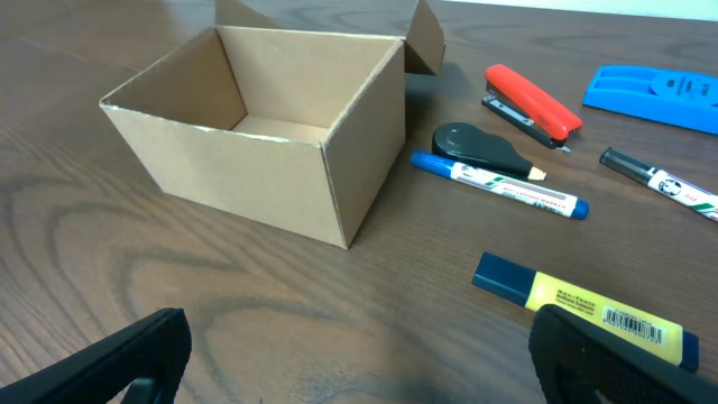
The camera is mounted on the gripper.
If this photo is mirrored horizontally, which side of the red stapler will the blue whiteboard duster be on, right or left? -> left
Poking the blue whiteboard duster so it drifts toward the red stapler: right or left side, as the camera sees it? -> right
